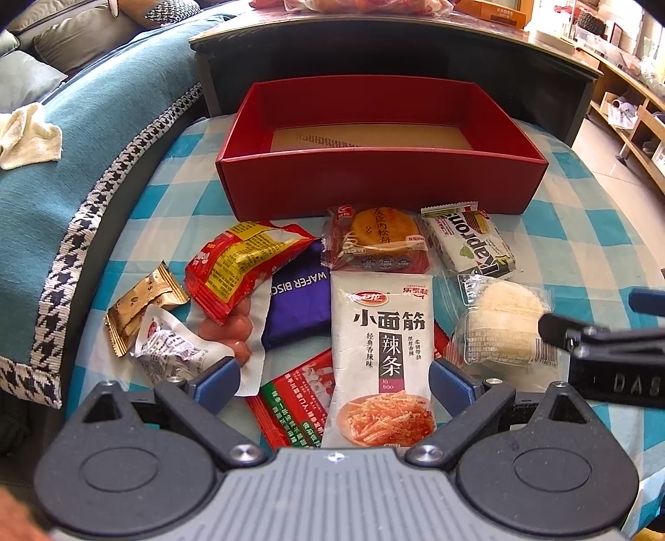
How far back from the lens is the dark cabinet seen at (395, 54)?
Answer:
31.4 centimeters
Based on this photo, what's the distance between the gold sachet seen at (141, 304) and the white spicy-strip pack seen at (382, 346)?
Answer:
18.3 centimeters
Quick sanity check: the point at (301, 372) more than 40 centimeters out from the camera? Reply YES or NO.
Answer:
NO
